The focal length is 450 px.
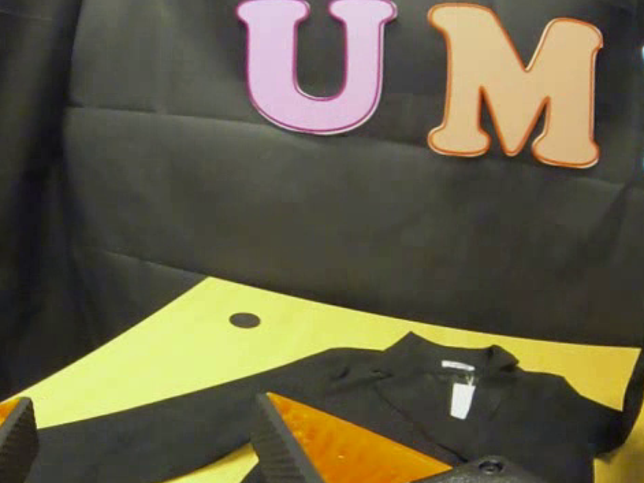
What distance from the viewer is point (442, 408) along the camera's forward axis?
1.666 feet

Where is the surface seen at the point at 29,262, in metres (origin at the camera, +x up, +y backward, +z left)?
(-0.063, -0.744, 0.594)

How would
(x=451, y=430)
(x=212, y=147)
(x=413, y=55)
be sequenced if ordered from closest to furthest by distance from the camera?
(x=451, y=430) < (x=413, y=55) < (x=212, y=147)

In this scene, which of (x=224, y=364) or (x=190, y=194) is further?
(x=190, y=194)

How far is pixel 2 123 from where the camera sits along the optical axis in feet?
1.97

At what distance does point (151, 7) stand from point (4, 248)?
68.0 cm

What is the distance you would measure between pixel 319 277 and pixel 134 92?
1.936 feet

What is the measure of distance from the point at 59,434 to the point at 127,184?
0.67 metres

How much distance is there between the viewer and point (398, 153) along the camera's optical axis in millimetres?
754

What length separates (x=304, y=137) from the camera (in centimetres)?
78.0

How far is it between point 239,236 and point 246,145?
203mm

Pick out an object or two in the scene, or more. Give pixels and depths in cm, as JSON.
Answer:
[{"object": "shirt", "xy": [477, 424], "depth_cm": 47.2}]

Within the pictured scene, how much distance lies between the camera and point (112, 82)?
2.671ft

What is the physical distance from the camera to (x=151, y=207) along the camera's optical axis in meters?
0.87

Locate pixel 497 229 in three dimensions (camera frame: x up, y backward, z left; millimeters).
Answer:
(16, -758, -330)

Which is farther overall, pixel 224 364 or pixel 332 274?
pixel 332 274

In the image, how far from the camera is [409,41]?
27.24 inches

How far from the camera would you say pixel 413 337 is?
672 millimetres
